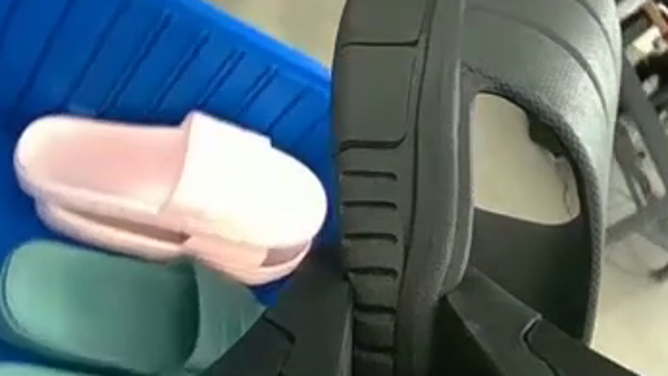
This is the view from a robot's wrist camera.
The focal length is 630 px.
Point (58, 188) has a depth from the camera of 0.468m.
Along the camera's viewing axis, point (657, 116) is 3.198m out.
Looking through the camera, point (632, 105) is about 3.281m away.
Seen from the camera, point (74, 336) lies at a depth of 0.431m.
The distance separating point (74, 336) and point (139, 268) is roughly 0.076m.
Seen from the camera, point (591, 151) lies at a depth of 0.105m.
Given point (139, 268) and point (601, 371), the farther one from the lens is point (139, 268).
